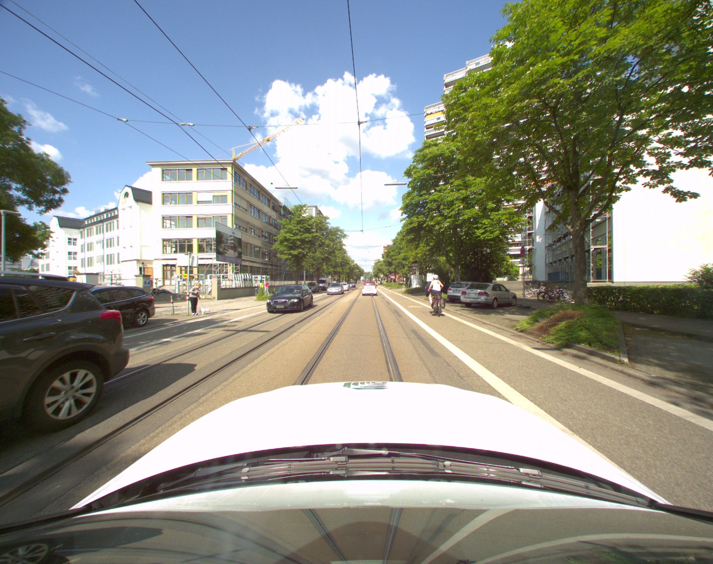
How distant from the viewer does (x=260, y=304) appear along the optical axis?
20.2 metres

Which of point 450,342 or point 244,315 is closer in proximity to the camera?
point 450,342

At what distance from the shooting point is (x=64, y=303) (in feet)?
9.91

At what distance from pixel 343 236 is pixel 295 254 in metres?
16.7

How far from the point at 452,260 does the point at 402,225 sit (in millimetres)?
5346

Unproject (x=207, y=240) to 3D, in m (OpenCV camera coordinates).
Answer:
(-25.72, -6.68, 44.67)

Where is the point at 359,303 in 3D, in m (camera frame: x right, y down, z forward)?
(-0.17, 1.58, 18.45)

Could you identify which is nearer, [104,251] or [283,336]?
[283,336]

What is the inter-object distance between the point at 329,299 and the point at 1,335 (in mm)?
21628

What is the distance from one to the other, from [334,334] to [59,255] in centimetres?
10456

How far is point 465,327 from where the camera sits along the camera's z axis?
9024mm

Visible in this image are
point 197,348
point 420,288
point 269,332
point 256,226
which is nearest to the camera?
point 197,348

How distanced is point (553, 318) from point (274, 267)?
203 feet

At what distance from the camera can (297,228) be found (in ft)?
106

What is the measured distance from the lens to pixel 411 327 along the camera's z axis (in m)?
8.90

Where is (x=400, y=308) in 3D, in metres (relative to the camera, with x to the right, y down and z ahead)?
(2.21, 1.54, 14.91)

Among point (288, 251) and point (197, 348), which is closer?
point (197, 348)

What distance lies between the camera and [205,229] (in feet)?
142

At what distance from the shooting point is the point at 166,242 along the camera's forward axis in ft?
150

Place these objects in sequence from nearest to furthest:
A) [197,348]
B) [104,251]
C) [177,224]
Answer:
[197,348]
[177,224]
[104,251]

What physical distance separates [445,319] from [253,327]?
290 inches

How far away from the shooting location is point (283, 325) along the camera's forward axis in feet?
30.8

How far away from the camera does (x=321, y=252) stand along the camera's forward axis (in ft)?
151
